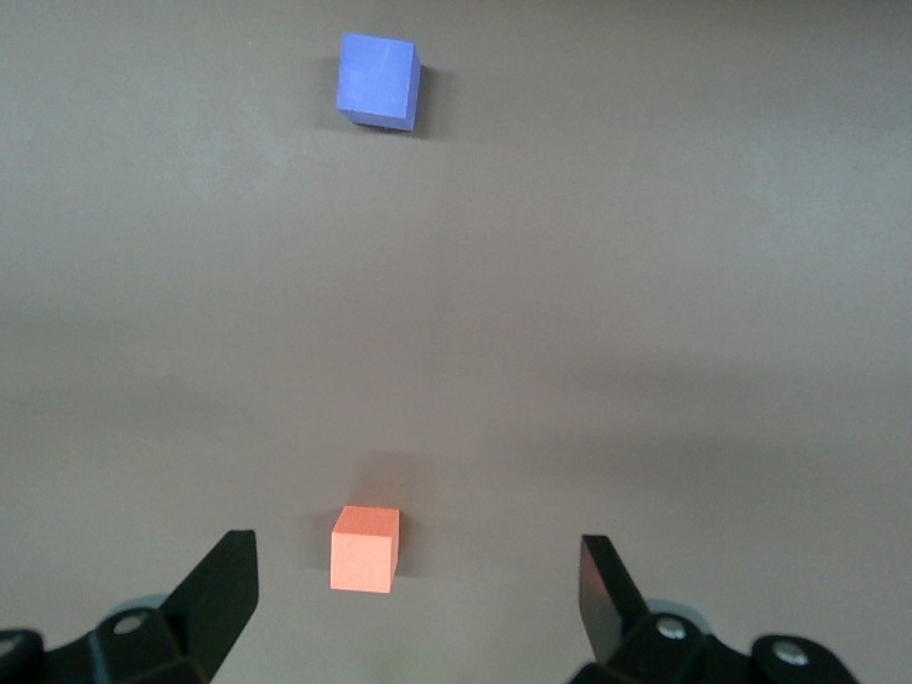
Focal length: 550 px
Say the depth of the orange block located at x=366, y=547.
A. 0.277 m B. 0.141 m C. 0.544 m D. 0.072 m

C

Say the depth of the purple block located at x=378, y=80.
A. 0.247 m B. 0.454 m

B

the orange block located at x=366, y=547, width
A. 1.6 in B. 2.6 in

B

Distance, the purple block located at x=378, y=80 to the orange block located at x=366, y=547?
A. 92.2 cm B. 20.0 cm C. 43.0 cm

C

